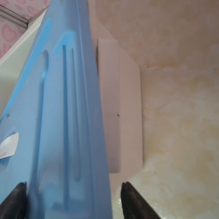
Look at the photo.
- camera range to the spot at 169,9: 262 millimetres
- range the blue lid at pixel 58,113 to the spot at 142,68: 216 millimetres
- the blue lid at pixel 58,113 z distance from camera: 93 millimetres
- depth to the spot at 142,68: 276 millimetres
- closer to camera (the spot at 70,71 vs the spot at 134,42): the spot at 70,71
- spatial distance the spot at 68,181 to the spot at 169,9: 289 millimetres
